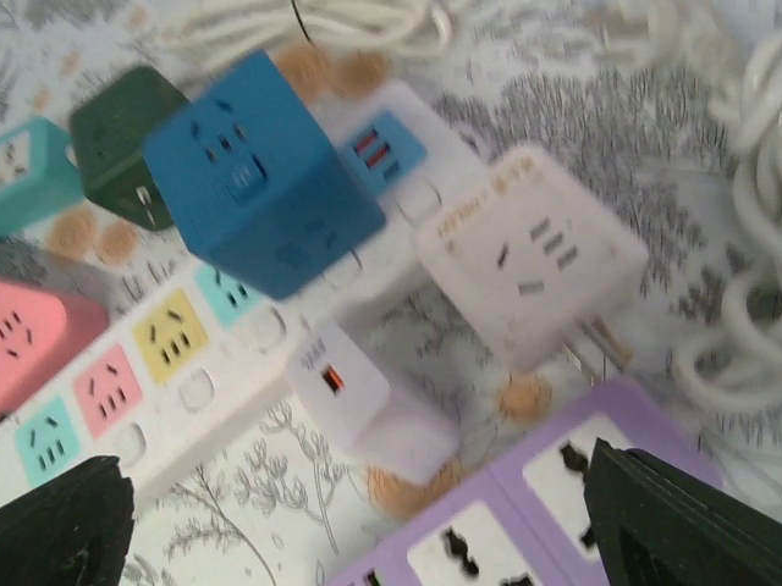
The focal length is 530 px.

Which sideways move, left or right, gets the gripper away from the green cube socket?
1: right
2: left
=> 1
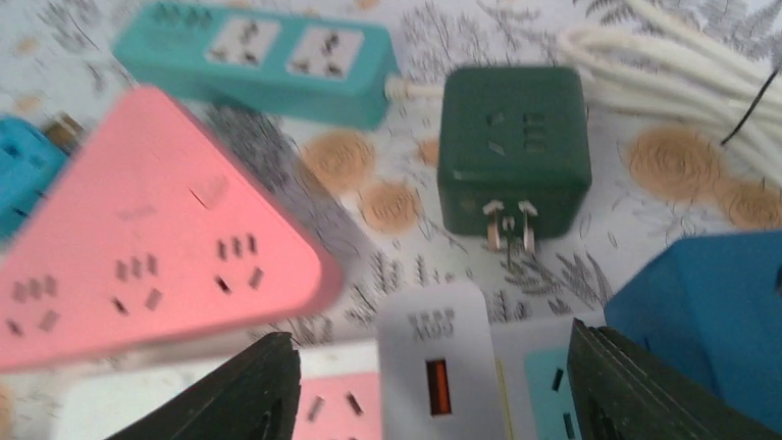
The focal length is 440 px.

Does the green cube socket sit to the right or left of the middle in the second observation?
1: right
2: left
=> 1
